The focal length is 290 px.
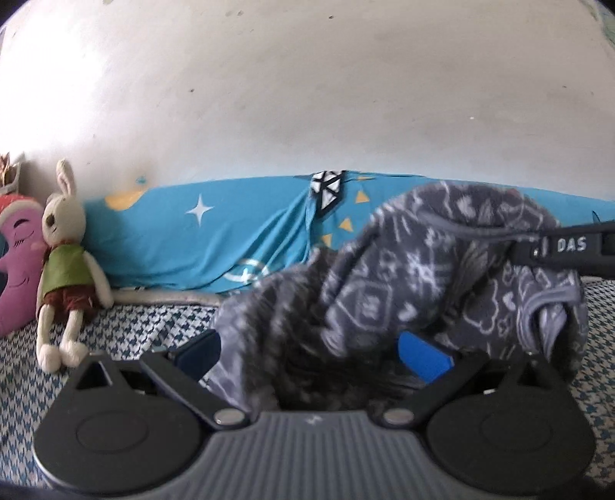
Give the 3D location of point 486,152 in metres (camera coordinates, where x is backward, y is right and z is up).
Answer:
(-0.452, 0.333, 0.215)

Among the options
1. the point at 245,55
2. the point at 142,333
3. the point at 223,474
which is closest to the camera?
the point at 223,474

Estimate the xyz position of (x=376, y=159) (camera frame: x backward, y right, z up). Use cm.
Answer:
(-47.2, 10.9, 18.3)

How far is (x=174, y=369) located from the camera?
7.8 centimetres

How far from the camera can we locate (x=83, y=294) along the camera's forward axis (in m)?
0.354

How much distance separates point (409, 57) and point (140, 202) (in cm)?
54.7

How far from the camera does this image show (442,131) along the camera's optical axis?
0.444m

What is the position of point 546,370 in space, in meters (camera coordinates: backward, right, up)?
(-0.067, 0.077, -0.035)

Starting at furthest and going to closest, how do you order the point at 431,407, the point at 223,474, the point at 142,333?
the point at 142,333 → the point at 431,407 → the point at 223,474

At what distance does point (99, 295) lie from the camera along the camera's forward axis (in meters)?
0.386

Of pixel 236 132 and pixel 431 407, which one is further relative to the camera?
pixel 236 132

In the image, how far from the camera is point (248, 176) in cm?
49.0

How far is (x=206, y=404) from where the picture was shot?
0.064 meters

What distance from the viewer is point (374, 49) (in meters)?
0.390

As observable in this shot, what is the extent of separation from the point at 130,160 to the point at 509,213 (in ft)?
2.052

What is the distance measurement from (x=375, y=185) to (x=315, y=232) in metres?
0.118

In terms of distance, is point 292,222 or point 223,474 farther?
point 292,222

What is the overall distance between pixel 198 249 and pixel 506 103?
639 millimetres

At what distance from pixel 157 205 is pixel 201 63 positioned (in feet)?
0.905

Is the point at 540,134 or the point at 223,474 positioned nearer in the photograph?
the point at 223,474

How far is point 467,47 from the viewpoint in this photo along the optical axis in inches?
14.44

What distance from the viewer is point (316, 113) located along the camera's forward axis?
17.49 inches

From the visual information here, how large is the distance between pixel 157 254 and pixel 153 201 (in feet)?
0.305
